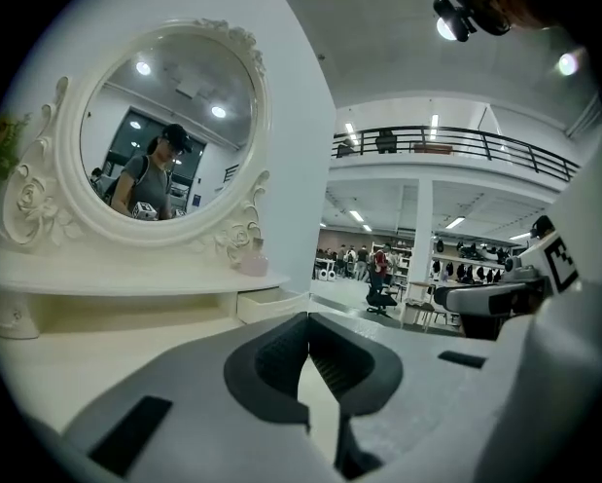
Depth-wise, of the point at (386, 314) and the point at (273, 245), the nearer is the point at (273, 245).
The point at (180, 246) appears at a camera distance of 28.3 centimetres.
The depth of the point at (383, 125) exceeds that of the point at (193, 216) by 280.8 centimetres.
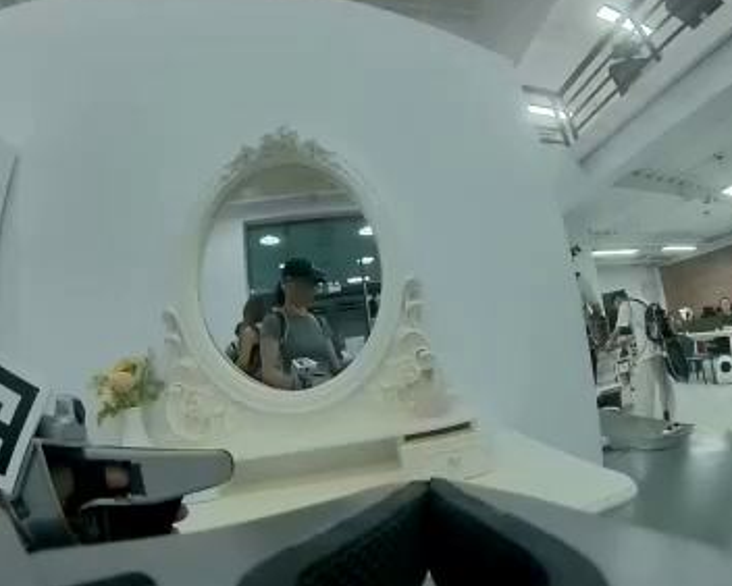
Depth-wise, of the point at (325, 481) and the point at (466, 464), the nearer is the point at (466, 464).
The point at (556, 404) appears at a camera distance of 72.7 centimetres.
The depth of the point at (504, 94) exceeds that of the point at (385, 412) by 27.2 centimetres.
